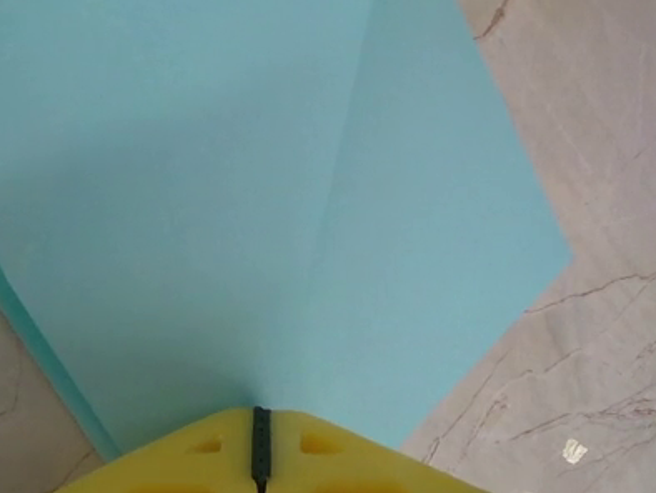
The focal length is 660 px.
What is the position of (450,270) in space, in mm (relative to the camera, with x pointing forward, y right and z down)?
(120, 22, 4)

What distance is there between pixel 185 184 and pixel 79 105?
0.059ft

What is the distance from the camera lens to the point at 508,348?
0.129 meters

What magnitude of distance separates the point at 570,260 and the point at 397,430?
5.4 centimetres

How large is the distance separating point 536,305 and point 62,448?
0.300 ft

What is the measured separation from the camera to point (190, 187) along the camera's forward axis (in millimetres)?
91

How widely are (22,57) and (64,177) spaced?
0.016m

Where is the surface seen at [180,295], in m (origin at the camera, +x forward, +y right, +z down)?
(0.090, -0.021, 0.007)

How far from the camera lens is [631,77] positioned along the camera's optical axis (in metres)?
0.153

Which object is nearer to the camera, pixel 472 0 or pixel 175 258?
pixel 175 258

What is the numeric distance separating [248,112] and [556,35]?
7.6 centimetres

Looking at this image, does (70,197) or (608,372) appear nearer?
(70,197)

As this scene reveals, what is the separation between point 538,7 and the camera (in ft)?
0.442

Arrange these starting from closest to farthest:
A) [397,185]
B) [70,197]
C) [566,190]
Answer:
[70,197] < [397,185] < [566,190]

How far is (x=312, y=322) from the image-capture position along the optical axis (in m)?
0.103

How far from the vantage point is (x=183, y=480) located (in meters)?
0.071

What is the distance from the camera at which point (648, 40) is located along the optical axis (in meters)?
0.157

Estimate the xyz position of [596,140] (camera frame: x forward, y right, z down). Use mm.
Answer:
(145, 57, -23)

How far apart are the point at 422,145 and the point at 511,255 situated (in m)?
0.030

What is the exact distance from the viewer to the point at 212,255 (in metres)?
0.093

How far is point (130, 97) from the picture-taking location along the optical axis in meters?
0.085

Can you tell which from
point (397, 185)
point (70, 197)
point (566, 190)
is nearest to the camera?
point (70, 197)

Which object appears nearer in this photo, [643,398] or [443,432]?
[443,432]
